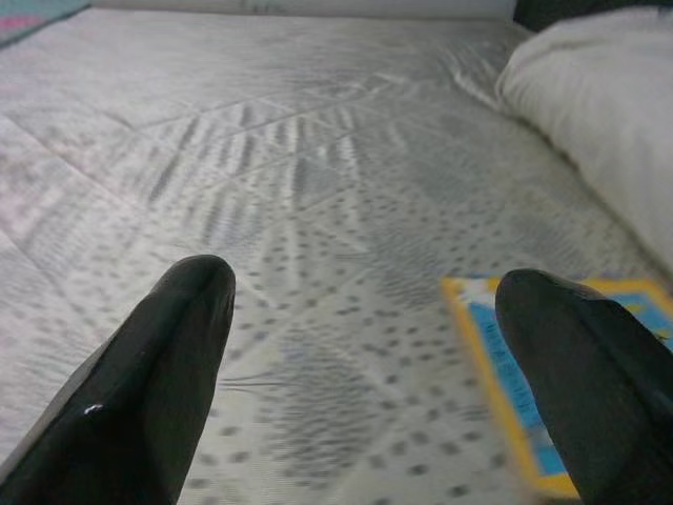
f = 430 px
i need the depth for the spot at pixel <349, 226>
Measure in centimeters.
40.6 centimeters.
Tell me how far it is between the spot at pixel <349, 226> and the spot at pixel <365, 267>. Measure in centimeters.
6.1 centimeters.
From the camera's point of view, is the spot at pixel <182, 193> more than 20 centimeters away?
Yes.
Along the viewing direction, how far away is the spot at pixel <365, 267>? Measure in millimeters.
359 millimeters.
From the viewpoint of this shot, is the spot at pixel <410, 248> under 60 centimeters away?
Yes.
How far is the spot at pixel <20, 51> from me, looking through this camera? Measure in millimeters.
834 millimeters.
